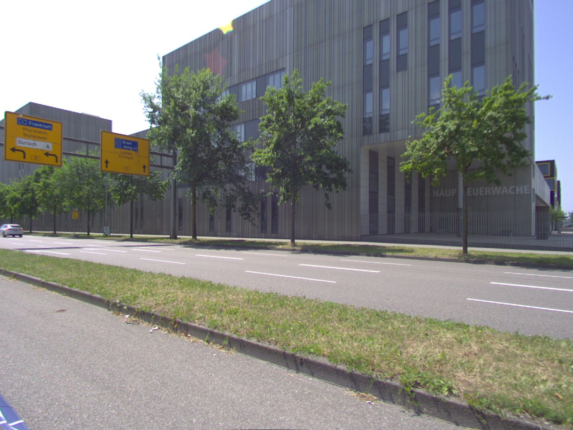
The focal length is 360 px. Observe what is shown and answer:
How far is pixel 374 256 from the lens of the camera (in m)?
17.9

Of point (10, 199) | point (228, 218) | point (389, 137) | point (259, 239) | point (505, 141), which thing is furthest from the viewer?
point (10, 199)

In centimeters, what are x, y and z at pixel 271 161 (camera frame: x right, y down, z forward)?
(-95, -322, 2198)

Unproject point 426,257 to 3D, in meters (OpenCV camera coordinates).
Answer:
(6.34, 1.86, 16.51)

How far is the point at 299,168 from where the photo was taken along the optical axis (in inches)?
984

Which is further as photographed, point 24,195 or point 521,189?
point 24,195

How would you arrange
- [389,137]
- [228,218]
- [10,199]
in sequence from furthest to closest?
[10,199] > [228,218] > [389,137]

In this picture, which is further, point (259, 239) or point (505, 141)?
point (259, 239)

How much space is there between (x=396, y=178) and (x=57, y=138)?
27.3 metres

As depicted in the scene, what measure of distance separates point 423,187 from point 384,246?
2274cm

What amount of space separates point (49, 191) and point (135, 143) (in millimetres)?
27192

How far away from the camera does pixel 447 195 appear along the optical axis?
40.8 meters

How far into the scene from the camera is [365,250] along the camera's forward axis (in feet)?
68.7

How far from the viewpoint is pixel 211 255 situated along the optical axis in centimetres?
1737

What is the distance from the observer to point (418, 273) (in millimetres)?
11109

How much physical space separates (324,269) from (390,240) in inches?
615

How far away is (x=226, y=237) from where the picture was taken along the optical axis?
36.3 meters

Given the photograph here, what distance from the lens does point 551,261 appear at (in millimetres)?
14312

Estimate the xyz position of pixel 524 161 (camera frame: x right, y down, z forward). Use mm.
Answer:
(9674, -2131, 15029)

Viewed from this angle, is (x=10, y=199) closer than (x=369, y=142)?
No

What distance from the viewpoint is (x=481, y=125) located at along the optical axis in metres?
15.7

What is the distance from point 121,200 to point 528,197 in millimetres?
40120

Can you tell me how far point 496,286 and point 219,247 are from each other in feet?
61.8
